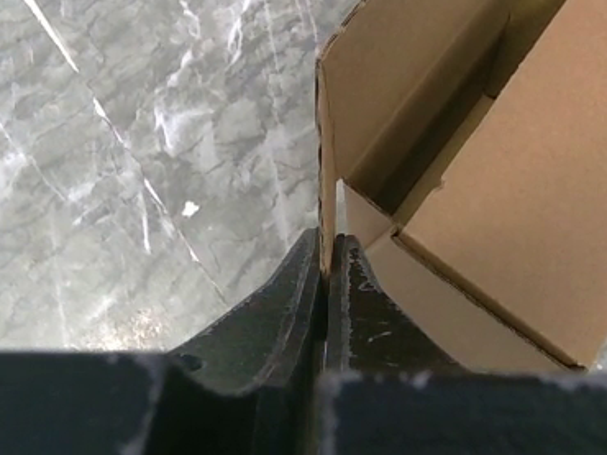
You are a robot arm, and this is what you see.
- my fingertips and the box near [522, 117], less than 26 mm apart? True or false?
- False.
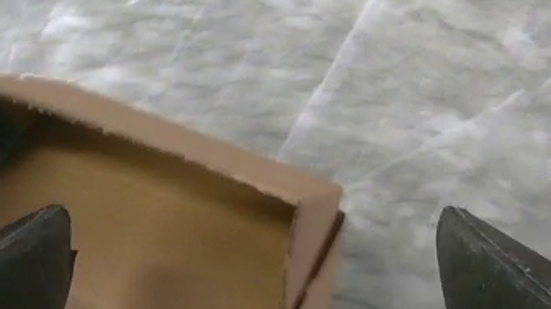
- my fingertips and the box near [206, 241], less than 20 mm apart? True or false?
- False.
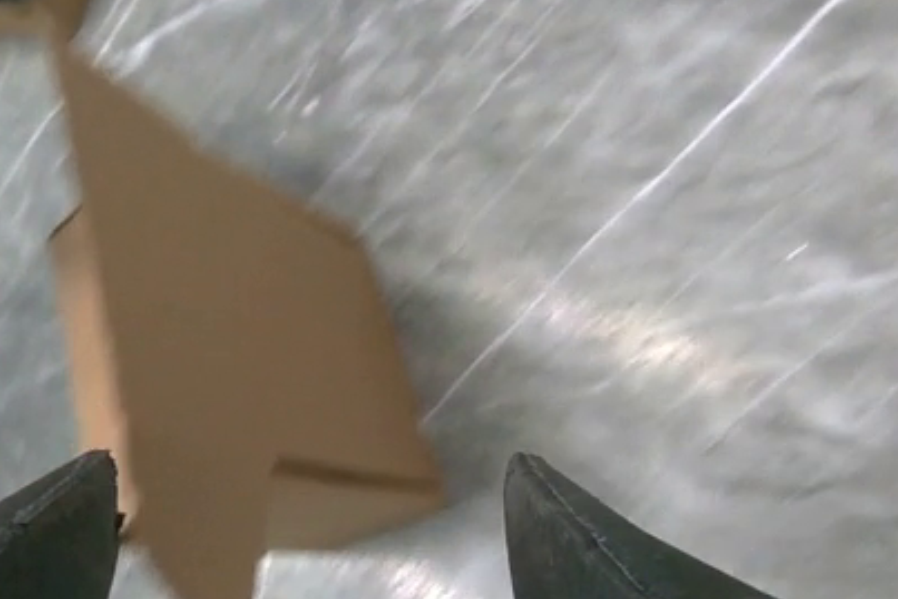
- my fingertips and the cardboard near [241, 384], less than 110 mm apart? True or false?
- True.
